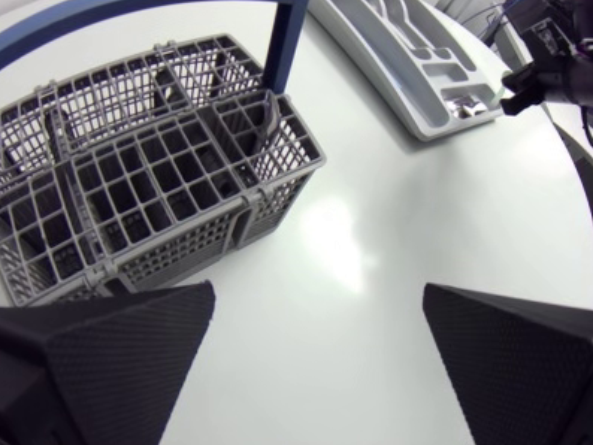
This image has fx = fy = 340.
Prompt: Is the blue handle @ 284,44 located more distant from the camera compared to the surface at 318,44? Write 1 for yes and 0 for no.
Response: 0

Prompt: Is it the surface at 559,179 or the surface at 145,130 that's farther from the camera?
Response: The surface at 559,179

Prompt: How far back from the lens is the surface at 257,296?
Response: Roughly 0.294 m

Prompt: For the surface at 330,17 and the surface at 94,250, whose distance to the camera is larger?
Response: The surface at 330,17

